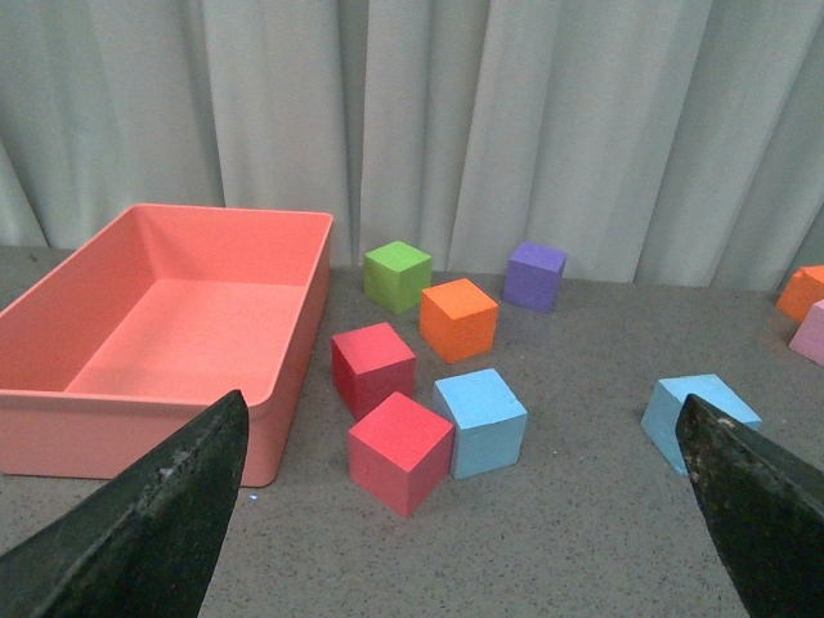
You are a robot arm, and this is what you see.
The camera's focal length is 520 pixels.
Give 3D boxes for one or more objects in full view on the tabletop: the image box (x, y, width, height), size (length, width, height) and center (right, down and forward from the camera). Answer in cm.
1. pink cube: [349, 393, 104, 125]; [6.2, 6.0, 5.9]; [-0.8, 12.0, 40.7] cm
2. light blue cube: [433, 368, 95, 111]; [6.3, 6.0, 6.2]; [5.3, 10.2, 43.9] cm

